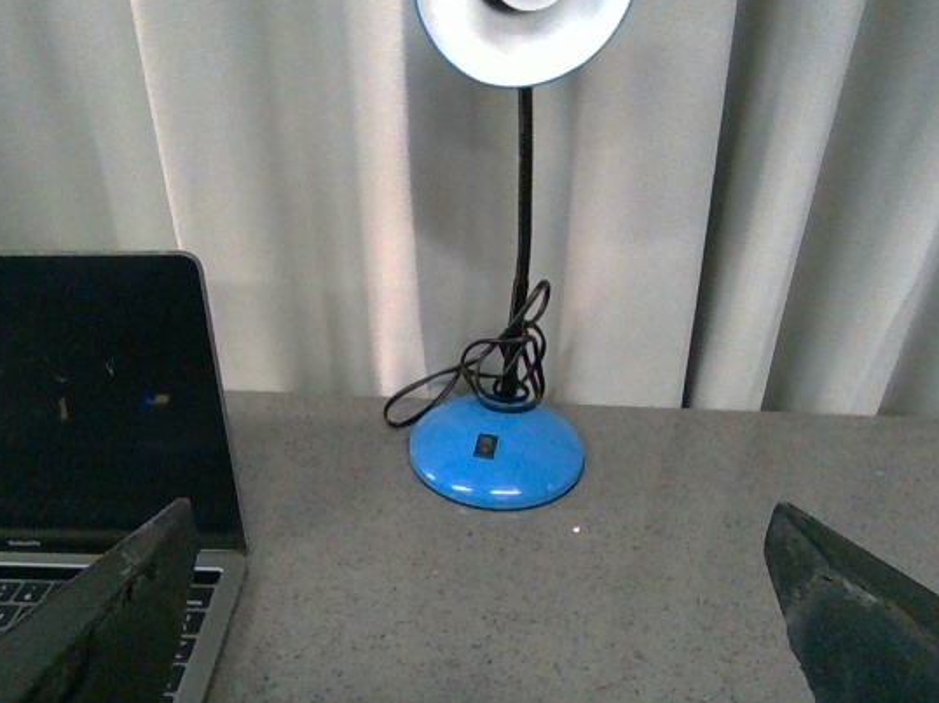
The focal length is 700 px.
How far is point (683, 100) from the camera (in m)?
0.49
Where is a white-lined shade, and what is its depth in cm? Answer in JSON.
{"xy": [522, 49], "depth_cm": 38.2}
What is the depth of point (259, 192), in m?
0.56
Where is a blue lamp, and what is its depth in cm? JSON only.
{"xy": [498, 450], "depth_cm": 52.2}
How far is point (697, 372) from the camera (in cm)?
61.9
